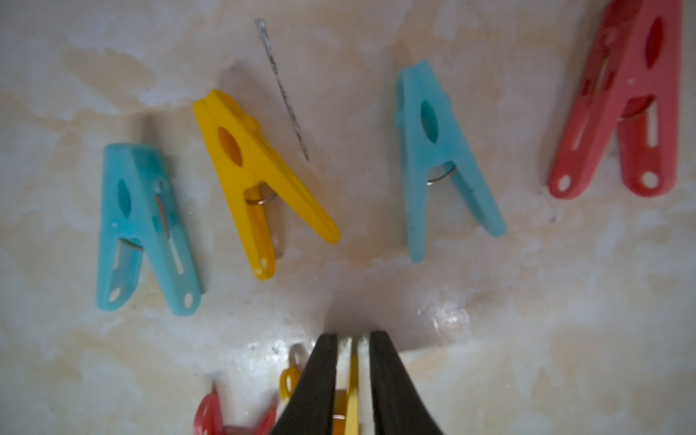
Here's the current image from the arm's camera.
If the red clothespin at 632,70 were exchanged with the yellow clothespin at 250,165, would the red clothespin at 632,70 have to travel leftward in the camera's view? Yes
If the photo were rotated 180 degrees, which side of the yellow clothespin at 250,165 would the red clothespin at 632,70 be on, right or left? Left
